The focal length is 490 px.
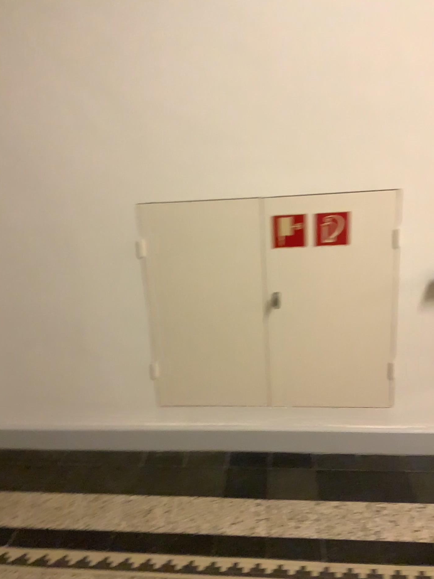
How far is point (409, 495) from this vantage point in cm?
207

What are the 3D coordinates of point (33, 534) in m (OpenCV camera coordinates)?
(-0.73, 0.97, 1.98)

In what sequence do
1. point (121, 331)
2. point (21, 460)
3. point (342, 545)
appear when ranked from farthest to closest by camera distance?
point (21, 460) → point (121, 331) → point (342, 545)

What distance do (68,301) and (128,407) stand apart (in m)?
0.59

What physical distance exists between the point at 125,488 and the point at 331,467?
36.4 inches

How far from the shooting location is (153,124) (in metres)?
1.99

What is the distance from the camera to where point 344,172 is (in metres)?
1.99

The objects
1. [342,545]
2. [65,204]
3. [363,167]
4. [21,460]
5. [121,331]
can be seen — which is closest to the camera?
[342,545]

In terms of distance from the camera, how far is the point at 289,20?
184cm

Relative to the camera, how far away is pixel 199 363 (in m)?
2.29

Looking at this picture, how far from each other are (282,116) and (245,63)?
246 millimetres

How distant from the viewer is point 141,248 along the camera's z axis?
7.06ft

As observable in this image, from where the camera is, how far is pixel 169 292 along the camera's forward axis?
2202 millimetres

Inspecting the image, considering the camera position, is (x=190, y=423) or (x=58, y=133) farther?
(x=190, y=423)

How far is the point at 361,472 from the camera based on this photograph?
87.0 inches

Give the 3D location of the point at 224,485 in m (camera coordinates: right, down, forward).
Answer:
(0.03, 0.86, 2.17)

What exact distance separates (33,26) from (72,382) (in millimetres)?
1545

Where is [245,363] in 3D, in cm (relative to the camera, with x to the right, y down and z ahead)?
(13, 34, 228)

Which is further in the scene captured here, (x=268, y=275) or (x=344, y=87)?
(x=268, y=275)

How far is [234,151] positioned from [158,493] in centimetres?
149

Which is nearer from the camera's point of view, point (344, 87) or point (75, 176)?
point (344, 87)

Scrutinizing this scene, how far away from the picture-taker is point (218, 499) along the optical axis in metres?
2.10

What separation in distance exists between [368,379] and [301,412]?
34 centimetres
